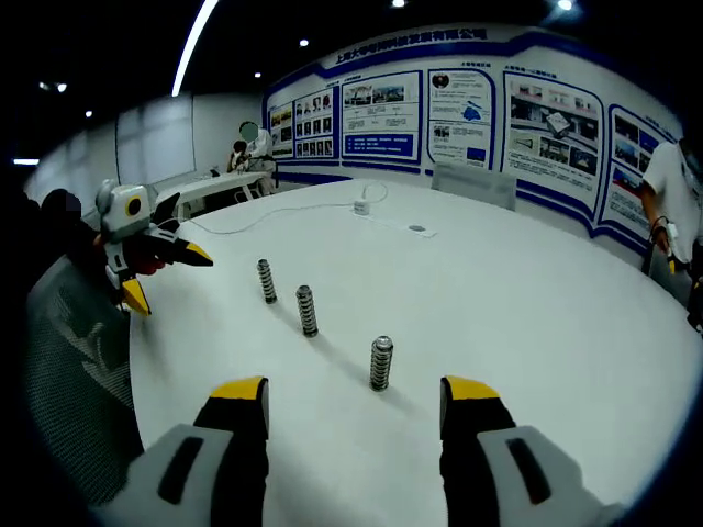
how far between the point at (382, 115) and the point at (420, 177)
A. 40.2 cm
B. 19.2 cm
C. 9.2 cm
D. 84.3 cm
D

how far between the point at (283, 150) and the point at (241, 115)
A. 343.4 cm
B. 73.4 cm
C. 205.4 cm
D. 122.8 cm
D

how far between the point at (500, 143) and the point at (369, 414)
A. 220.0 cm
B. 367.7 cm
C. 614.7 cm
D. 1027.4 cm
A

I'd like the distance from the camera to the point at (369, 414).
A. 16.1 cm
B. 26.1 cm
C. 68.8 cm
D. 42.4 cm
A

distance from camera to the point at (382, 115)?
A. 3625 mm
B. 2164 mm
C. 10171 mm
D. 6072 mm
B

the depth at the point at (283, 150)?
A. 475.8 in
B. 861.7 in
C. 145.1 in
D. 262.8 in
C

